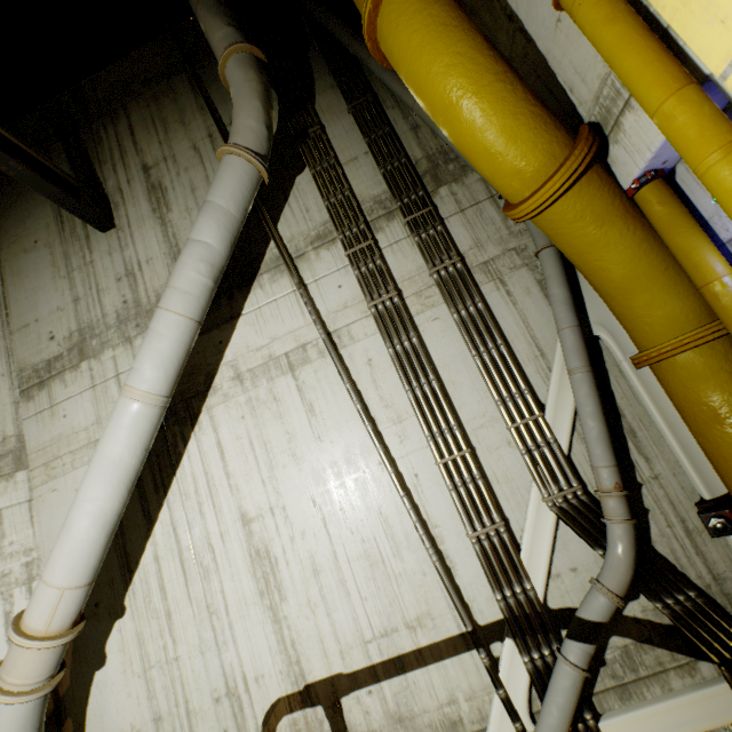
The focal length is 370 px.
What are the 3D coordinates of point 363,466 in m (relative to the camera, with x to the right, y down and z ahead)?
(-0.04, 1.25, 4.56)

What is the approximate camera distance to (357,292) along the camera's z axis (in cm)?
505

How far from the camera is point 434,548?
411 centimetres

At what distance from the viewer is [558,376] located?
167 inches

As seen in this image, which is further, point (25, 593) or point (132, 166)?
point (132, 166)

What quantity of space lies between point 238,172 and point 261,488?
3893 mm

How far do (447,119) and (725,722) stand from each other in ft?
20.1

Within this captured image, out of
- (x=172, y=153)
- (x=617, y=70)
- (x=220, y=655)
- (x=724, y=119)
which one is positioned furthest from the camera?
(x=172, y=153)

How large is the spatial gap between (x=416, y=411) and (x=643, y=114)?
11.0 ft

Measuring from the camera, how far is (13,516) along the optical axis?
5.24 m

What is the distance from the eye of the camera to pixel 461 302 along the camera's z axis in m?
4.59

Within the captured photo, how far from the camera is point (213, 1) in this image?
4.70 meters

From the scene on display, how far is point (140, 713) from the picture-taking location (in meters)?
4.49

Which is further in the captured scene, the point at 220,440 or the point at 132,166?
the point at 132,166

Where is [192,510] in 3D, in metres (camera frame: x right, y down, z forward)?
(-2.31, 1.93, 4.88)

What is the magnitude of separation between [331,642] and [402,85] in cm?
713

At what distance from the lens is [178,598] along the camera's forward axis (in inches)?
184

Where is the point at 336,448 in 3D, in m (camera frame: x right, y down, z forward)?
(-0.37, 1.06, 4.67)

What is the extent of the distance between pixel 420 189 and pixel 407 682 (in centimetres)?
597

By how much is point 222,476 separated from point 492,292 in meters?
4.29

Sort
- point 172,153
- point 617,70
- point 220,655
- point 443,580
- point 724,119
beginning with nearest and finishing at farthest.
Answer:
point 724,119, point 617,70, point 443,580, point 220,655, point 172,153

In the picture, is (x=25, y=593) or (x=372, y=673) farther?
(x=25, y=593)

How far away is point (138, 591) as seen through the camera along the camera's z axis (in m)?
4.80
